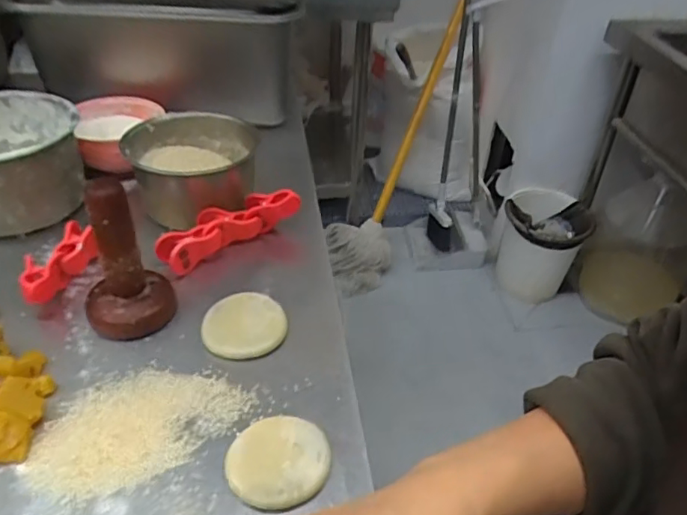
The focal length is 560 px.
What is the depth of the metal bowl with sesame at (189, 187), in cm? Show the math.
Opposite edges: (119, 148), (256, 148)
Real size ~ 14.7 cm
Size in the image = 256 - 119 = 137 px
Distance from the camera = focal length * real size / size in the image = 560 * 14.7 / 137 = 60.1 cm
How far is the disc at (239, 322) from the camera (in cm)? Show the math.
Opposite edges: (201, 326), (288, 326)
Real size ~ 7.3 cm
Size in the image = 288 - 201 = 87 px
Distance from the camera = focal length * real size / size in the image = 560 * 7.3 / 87 = 47.0 cm
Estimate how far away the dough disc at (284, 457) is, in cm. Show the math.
Opposite edges: (224, 463), (331, 463)
Real size ~ 7.2 cm
Size in the image = 331 - 224 = 107 px
Distance from the camera = focal length * real size / size in the image = 560 * 7.2 / 107 = 37.7 cm
